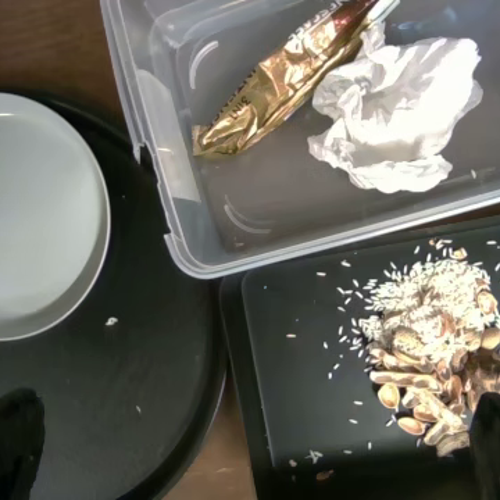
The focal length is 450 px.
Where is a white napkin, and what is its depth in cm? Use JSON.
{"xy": [395, 97], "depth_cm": 27.4}
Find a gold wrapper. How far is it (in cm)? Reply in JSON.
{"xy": [321, 47], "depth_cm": 30.2}
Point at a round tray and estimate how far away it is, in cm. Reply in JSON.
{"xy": [127, 377], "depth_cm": 35.3}
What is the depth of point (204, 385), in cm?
34.7
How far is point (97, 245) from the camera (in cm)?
34.5
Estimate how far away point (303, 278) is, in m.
0.336
